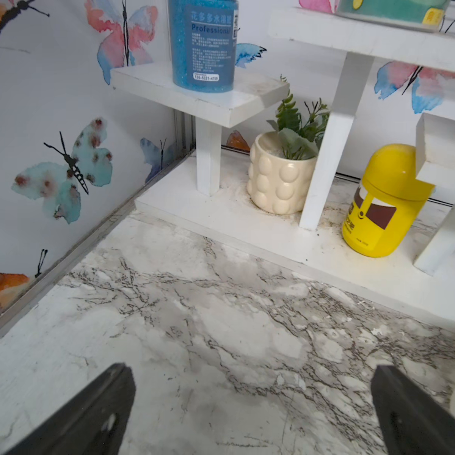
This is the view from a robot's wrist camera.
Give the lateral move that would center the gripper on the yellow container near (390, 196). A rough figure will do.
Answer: 15cm to the right
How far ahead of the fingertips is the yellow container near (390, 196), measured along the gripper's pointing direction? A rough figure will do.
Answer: 20cm
